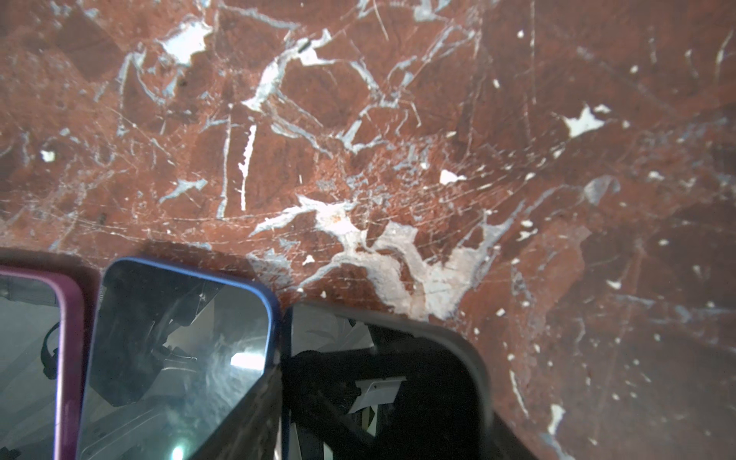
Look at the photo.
distance camera to the spot at (114, 328):
9.8 cm
lens-to-spot at (91, 343) distance:
11.0 cm
the spot at (319, 254) depth from viewpoint:
10.2 cm
Distance (the spot at (319, 254), the spot at (465, 263)):
5.6 cm
the spot at (304, 122) camera distance:
10.3 cm
the spot at (321, 109) depth (from camera):
10.2 cm
the spot at (465, 263) depth estimate:
9.7 cm
